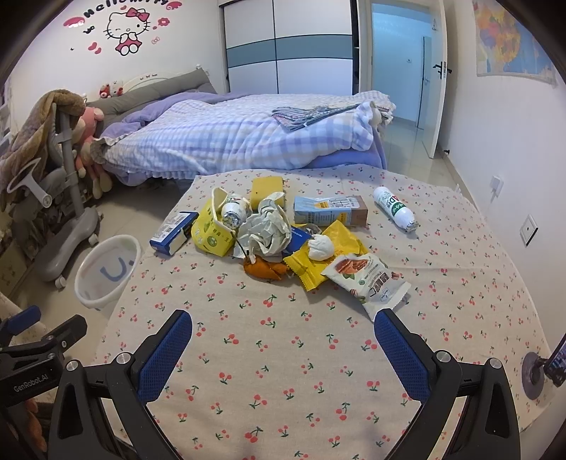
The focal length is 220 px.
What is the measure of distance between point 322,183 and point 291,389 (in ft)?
1.33

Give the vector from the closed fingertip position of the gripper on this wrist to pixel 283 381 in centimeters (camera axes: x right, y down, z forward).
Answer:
(-0.2, 9.4, 5.9)

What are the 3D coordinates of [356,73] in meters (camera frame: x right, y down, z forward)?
(0.726, -1.787, 1.600)

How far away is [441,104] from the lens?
1248 millimetres

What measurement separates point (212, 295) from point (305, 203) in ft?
0.66

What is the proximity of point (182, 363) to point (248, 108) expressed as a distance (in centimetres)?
97.3

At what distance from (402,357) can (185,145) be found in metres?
0.83

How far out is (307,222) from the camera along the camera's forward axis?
0.34 meters

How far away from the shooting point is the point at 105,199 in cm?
124.5

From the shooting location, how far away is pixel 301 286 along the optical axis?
27.3 cm

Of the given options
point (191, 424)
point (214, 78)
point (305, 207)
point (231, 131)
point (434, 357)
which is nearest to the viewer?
point (434, 357)

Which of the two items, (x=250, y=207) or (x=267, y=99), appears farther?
(x=267, y=99)

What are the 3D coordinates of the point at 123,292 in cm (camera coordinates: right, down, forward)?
(-26.6, 7.0, 28.3)

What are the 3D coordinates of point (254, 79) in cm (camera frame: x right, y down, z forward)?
(-36.5, -206.3, 205.2)

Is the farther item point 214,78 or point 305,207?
point 214,78

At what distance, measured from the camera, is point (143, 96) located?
4.026ft

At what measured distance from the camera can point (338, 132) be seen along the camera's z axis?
0.42 metres

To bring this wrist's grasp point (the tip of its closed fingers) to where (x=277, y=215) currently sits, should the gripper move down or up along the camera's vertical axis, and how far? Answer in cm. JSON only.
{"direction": "up", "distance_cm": 8.2}

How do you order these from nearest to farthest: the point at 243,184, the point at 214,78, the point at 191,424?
the point at 191,424 < the point at 243,184 < the point at 214,78

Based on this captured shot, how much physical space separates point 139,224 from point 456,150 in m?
2.35

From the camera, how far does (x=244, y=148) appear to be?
56.2cm

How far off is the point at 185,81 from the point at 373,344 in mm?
2455

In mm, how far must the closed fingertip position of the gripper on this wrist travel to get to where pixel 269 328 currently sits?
118

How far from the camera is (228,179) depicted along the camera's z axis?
1.658 feet

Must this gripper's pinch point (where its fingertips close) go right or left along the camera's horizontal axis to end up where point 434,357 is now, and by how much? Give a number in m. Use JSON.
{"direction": "right", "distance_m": 0.056}

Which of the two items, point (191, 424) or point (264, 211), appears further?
point (264, 211)

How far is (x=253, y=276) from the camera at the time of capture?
0.29m
